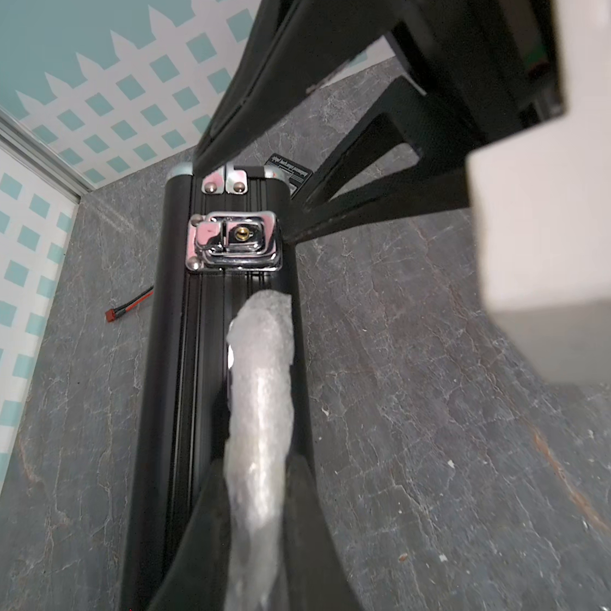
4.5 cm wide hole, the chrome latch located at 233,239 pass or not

yes

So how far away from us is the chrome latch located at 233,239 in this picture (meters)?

I'd estimate 0.150 m.

